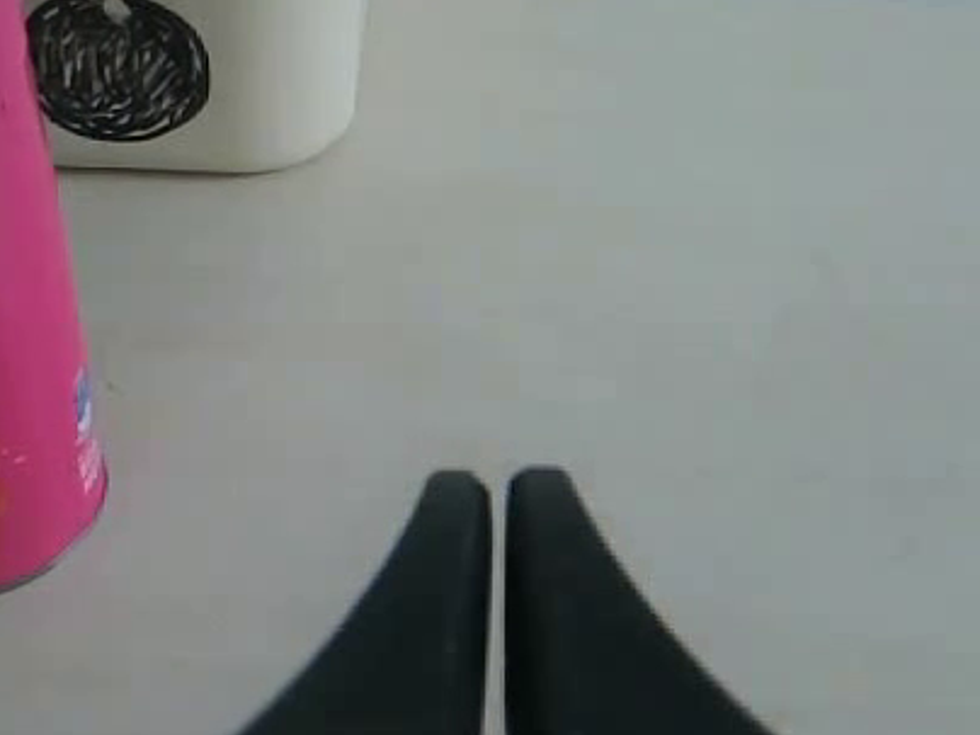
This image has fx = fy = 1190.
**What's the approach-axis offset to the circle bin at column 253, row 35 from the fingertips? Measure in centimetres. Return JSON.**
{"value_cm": 33}

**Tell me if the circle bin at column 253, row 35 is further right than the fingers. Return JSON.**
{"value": false}

